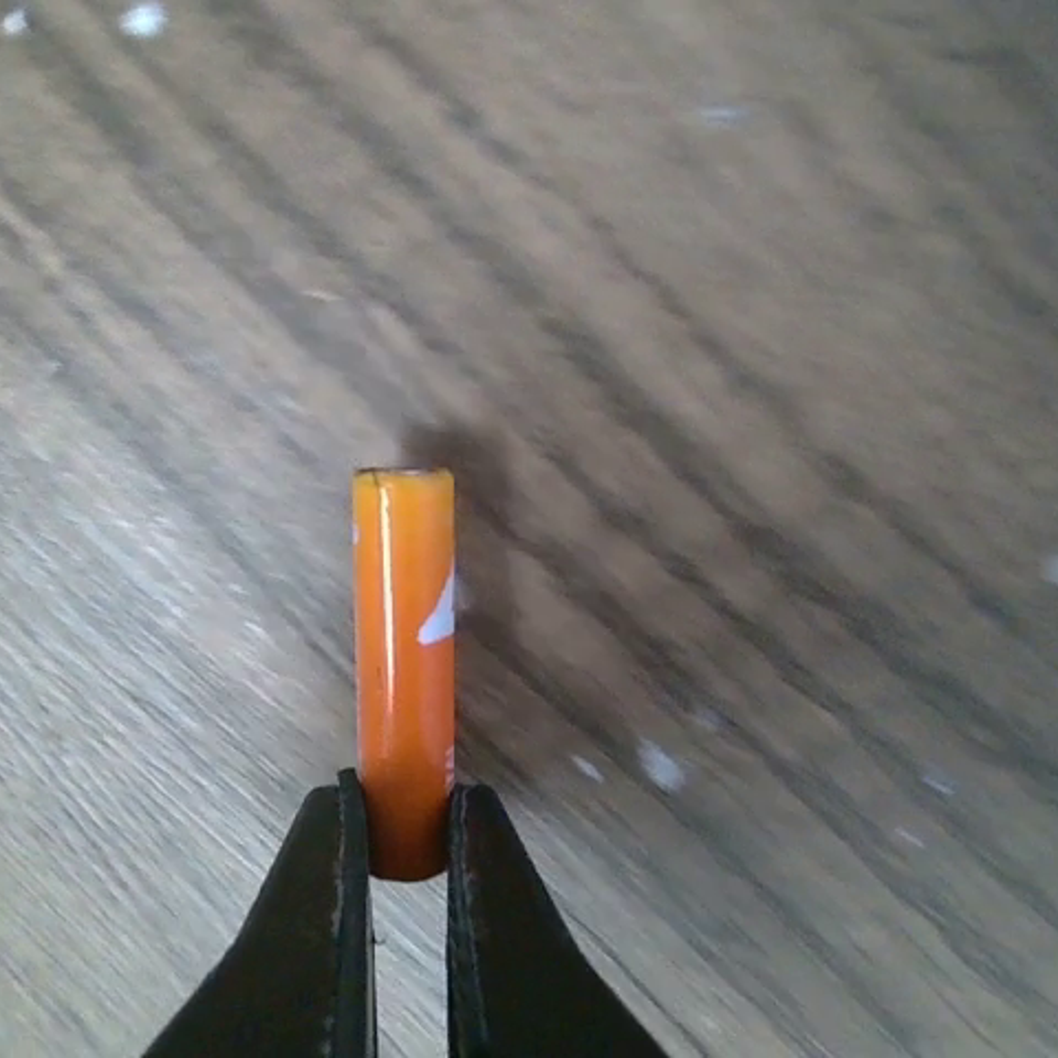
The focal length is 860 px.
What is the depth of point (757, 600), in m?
0.096
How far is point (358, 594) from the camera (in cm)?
8.6
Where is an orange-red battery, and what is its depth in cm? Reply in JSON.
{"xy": [404, 508], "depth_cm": 8.2}
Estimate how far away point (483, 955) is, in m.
0.060
